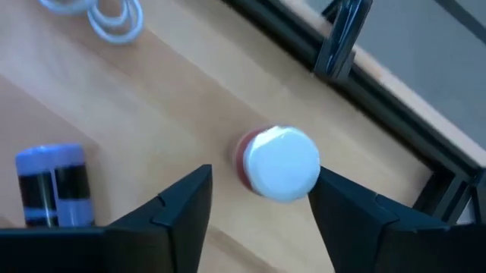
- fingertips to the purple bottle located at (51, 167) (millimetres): 123
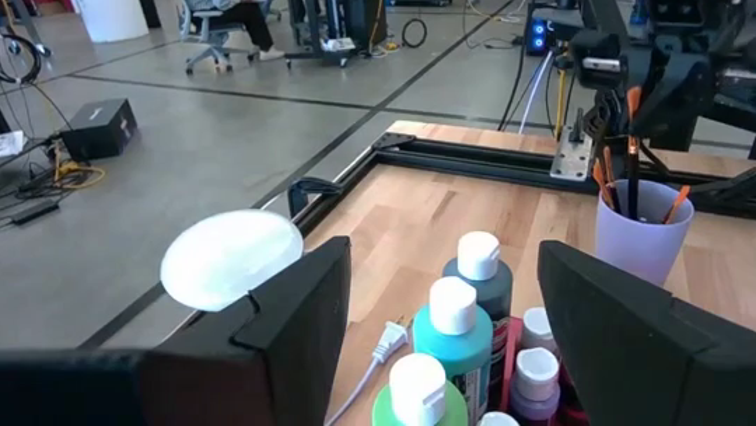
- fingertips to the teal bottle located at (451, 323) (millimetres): 163
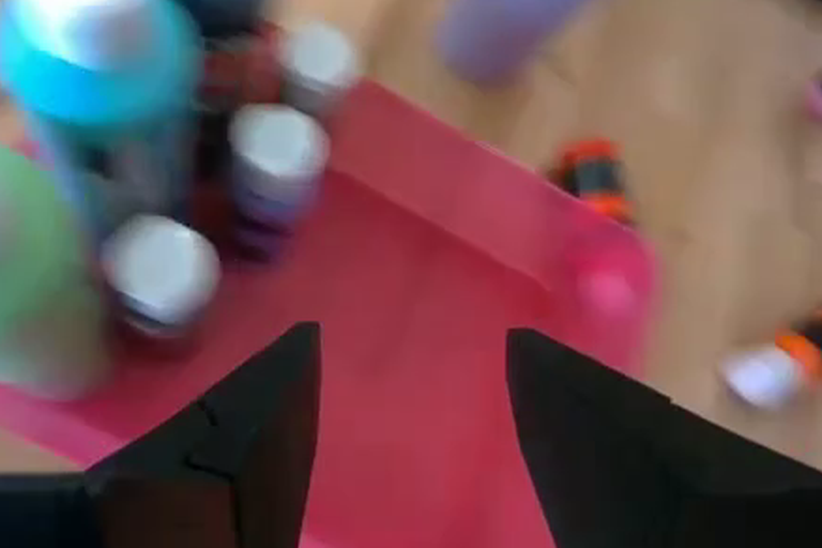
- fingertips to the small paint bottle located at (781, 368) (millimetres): 300
